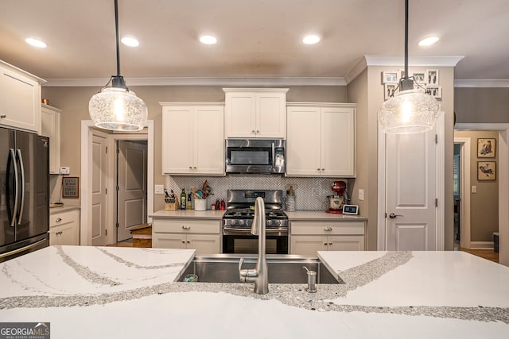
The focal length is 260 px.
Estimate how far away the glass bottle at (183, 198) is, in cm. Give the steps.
Endpoints: (183, 187), (183, 209)
Real size ≈ 28.9 cm
Size in pixels = 209 - 187 = 22 px
Depth = focal length * real size / size in pixels = 260 * 28.9 / 22 = 341.5 cm
